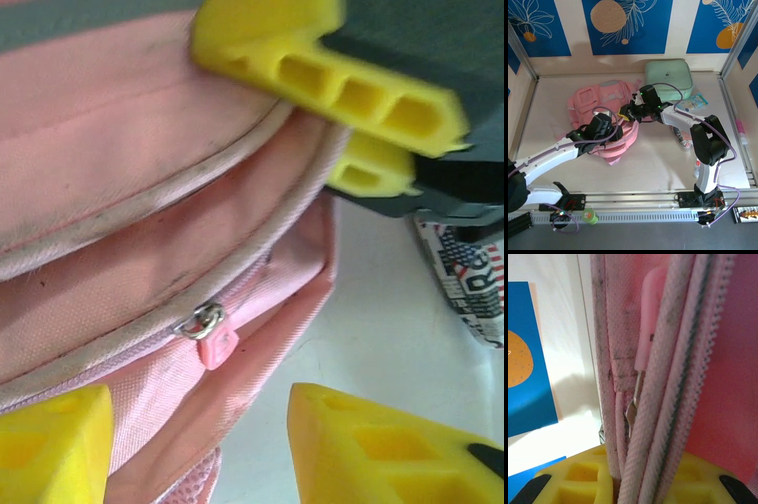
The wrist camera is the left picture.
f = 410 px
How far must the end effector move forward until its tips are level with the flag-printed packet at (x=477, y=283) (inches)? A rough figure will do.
8
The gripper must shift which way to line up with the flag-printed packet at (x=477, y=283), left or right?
right
